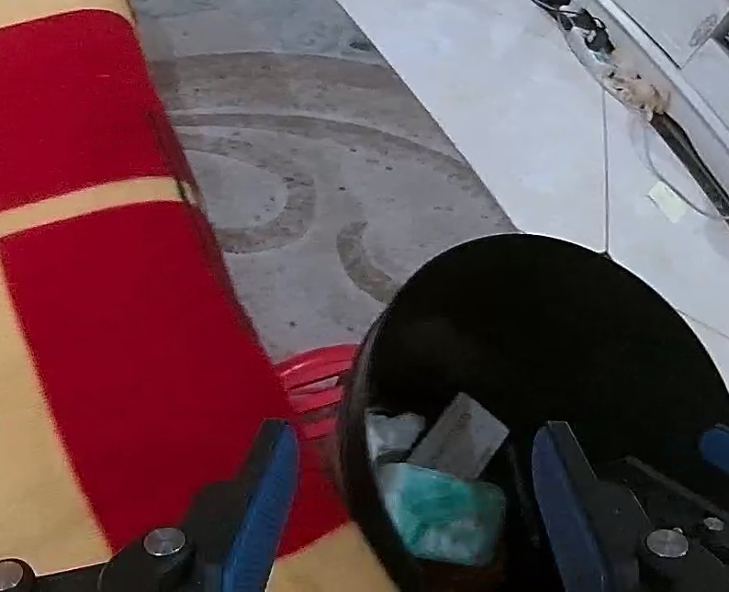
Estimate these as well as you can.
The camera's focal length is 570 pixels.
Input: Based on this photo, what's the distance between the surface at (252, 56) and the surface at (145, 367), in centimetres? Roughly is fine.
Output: 95cm
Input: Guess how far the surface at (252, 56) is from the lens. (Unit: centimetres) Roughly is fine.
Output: 98cm
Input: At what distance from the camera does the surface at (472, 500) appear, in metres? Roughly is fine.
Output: 0.33m
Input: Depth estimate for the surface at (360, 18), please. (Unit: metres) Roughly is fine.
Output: 1.16m
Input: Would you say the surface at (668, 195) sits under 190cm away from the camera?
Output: yes
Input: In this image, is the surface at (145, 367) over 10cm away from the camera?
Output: yes
